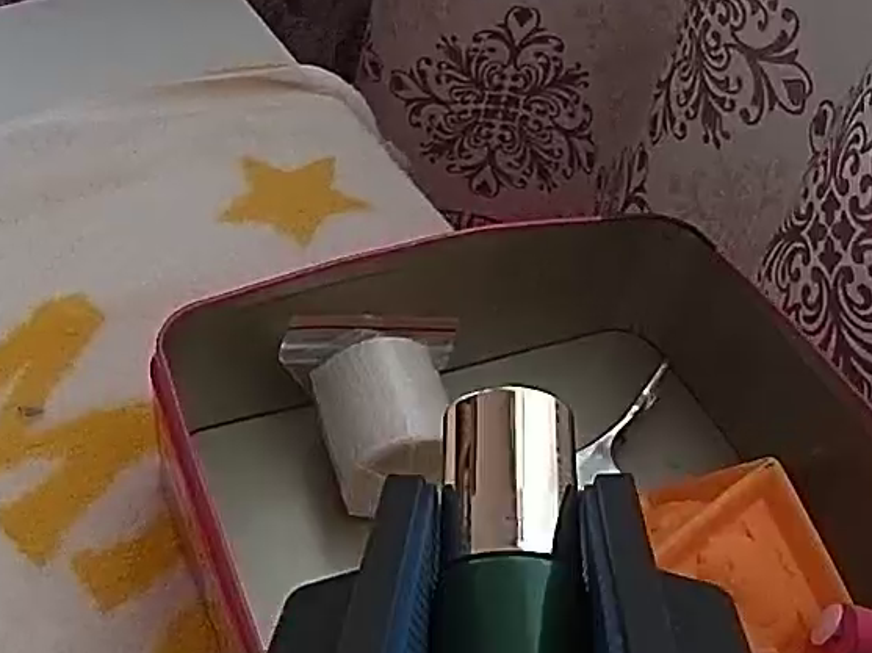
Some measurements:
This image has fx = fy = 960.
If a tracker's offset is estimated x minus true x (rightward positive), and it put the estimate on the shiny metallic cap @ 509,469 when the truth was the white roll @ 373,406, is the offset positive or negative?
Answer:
Positive
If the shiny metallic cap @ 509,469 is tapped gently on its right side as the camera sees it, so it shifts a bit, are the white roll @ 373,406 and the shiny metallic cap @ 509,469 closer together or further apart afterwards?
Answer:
Closer together
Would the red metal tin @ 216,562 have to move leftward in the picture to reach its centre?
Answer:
No
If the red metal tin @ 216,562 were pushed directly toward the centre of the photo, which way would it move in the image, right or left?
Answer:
Right
